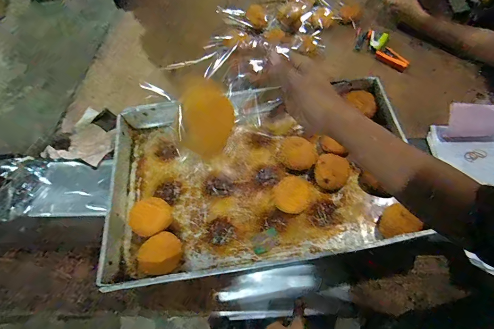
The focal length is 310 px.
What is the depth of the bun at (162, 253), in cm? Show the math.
Endpoints: (137, 253), (183, 253)
Actual size ≈ 8.6 cm
Size in the image = 183 − 137 = 46 px
Depth = focal length × actual size ÷ size in the image = 310 × 8.6 ÷ 46 = 58.0 cm
